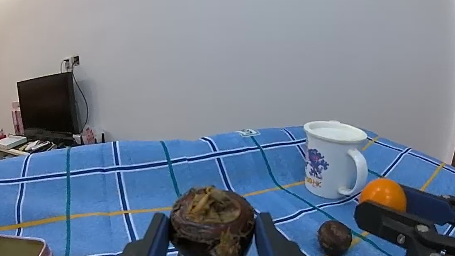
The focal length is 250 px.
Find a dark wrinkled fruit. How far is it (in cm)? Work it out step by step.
Location: (213, 223)
Edge pixels: (170, 216), (251, 239)
Apparent size = sqrt((251 - 170)^2 + (239 - 216)^2) = 84 px
True size ≈ 3.9 cm
Distance from the camera = focal length * true size / apparent size = 250 * 3.9 / 84 = 11.6 cm
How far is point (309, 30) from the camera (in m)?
1.07
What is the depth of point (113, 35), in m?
1.40
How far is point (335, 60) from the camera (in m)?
1.07
